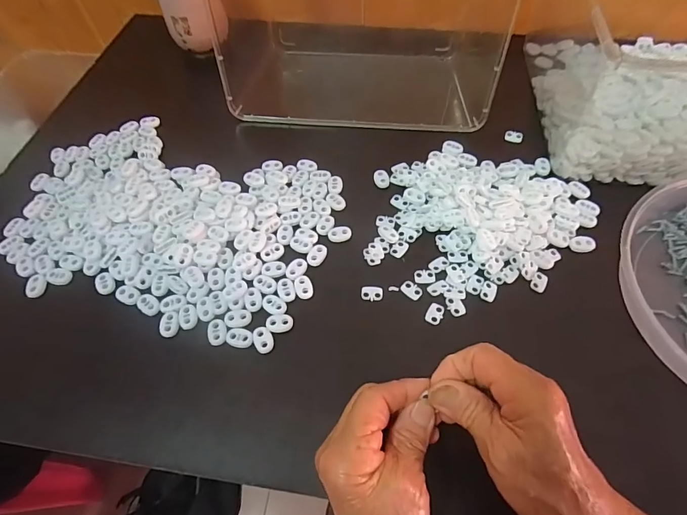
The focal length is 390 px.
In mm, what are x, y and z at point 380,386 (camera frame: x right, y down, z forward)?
(23, 80, 240)

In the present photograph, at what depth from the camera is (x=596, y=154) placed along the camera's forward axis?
1.229 ft

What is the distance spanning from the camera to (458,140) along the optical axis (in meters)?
0.446

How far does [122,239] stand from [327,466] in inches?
11.30

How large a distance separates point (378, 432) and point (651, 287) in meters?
0.290

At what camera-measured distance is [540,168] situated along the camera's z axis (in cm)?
41.4

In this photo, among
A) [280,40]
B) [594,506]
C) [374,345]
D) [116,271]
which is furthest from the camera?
[280,40]

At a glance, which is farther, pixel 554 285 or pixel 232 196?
pixel 232 196

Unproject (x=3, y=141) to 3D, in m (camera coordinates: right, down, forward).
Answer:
(-0.637, -0.217, 0.730)

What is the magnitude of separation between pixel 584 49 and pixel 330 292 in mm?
507

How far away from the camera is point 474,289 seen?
34.5 centimetres

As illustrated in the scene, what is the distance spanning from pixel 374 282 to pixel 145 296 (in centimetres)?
20.4

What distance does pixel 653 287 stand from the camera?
34.4 cm

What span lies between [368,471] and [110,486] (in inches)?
39.64

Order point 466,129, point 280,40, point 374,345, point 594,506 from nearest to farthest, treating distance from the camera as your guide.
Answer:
1. point 594,506
2. point 374,345
3. point 466,129
4. point 280,40

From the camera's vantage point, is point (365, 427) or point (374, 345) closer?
point (365, 427)

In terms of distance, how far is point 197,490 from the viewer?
0.874 metres

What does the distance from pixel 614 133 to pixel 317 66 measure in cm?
38.2

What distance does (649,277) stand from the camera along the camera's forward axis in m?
0.349

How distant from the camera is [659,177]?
0.390 metres

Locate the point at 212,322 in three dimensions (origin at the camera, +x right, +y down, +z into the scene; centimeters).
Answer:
(-11.0, 5.5, 32.9)

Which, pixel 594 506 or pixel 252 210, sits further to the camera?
pixel 252 210

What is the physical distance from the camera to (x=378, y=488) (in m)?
0.203
